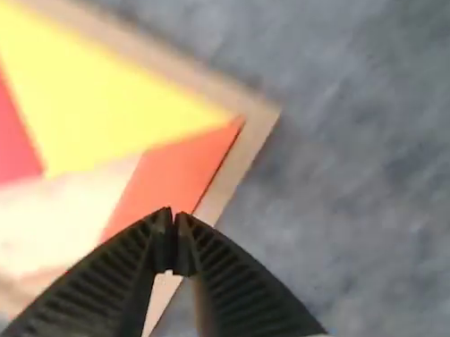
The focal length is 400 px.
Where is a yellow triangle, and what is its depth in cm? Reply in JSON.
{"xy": [93, 109], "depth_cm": 13.6}
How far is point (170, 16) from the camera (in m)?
0.14
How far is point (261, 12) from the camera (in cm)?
14.1
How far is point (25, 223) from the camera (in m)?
0.15
